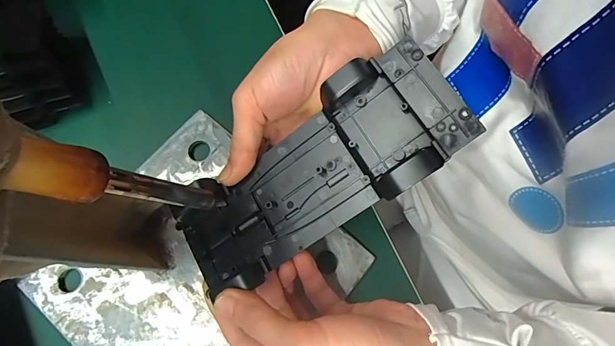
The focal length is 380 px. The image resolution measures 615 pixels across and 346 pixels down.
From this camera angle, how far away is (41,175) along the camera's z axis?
136 mm

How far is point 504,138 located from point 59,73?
0.357 meters

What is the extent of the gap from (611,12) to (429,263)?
32.1 cm

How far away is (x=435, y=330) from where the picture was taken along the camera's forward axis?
0.205 metres

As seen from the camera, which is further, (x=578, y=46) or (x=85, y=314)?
(x=85, y=314)

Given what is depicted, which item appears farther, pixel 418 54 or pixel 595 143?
pixel 418 54

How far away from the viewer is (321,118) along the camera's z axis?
0.791ft

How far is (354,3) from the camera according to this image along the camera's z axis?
0.230 m

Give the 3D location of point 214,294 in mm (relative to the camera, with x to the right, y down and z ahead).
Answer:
(-55, 71, 225)

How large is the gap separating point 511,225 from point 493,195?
0.088ft

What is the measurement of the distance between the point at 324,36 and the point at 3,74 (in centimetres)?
25.6

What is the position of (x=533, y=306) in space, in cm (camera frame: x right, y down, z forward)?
(15.1, 8.9, 25.5)

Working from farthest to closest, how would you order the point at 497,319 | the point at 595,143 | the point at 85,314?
the point at 85,314, the point at 497,319, the point at 595,143

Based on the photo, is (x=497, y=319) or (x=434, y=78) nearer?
(x=434, y=78)

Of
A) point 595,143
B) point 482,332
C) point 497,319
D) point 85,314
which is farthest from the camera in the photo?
point 85,314

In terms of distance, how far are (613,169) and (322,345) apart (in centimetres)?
16.2

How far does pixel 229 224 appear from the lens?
0.842 feet

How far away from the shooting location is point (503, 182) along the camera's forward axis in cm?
30.7

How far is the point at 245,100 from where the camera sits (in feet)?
0.769

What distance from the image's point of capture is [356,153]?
0.745 feet

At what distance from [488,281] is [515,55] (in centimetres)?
26.1

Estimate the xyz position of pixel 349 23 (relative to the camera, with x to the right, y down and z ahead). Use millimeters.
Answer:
(25, -91, 231)

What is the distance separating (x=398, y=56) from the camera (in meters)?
0.222
